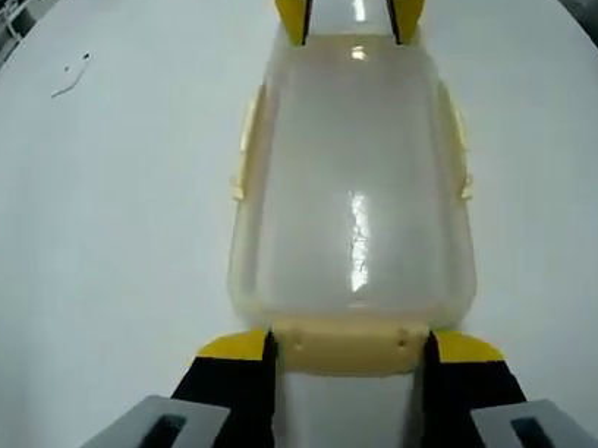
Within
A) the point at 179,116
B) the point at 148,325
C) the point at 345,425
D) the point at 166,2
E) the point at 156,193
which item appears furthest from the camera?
the point at 166,2

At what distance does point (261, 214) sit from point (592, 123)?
9.37 inches

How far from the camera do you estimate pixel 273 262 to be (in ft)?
0.48

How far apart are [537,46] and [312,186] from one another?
0.23 m

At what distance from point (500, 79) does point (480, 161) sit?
7.9 centimetres

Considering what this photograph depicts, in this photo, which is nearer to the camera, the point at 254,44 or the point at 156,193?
the point at 156,193

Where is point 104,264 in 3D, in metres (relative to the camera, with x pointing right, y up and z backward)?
(-0.123, -0.028, -0.167)

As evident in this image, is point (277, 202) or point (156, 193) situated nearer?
point (277, 202)

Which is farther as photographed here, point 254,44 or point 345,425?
point 254,44

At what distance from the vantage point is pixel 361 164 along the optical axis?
0.511 feet

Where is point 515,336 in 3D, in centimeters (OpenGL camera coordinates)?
(9.8, -5.7, -11.3)

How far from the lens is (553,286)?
4.55 inches

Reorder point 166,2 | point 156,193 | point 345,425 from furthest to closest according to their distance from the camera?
point 166,2
point 156,193
point 345,425

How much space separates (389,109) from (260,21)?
153 millimetres

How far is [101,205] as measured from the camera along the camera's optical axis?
7.21 inches

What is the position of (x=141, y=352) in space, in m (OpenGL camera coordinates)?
(-0.088, -0.071, -0.144)

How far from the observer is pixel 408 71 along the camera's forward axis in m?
0.18

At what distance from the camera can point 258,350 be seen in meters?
0.10

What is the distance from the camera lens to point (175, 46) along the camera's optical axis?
0.777 feet

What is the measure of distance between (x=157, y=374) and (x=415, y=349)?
12.8cm

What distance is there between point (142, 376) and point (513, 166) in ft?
0.78

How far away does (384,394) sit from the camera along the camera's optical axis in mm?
117

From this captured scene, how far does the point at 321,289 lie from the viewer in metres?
0.14
